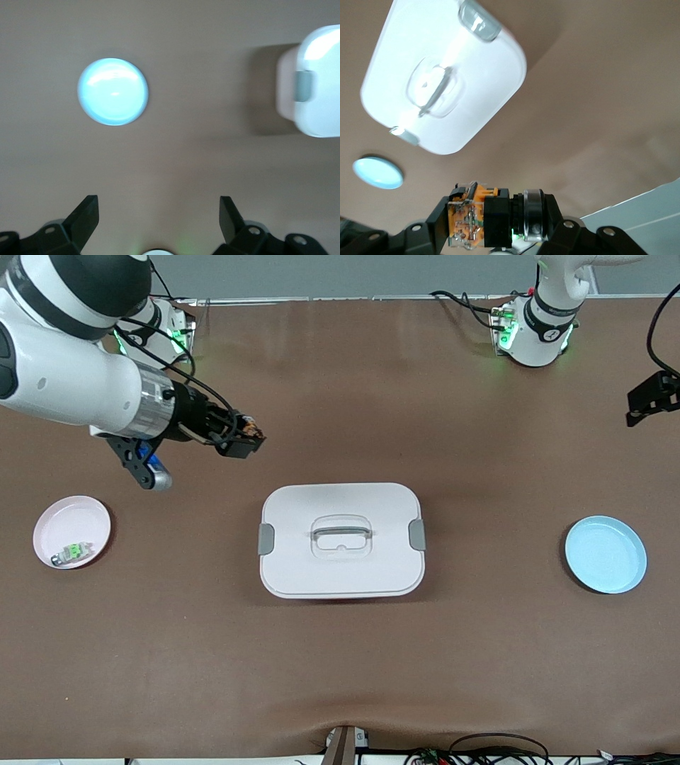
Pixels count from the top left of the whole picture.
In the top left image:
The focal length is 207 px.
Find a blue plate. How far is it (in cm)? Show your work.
Position in the image: (112, 92)
Edges: (77, 92), (148, 92)
Apparent size = 148 - 77 = 71 px
Physical size ≈ 19.6 cm
Depth = focal length · physical size / apparent size = 207 · 19.6 / 71 = 57.1 cm
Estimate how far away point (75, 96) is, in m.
0.586
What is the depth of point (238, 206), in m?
0.668
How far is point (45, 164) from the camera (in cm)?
62.8
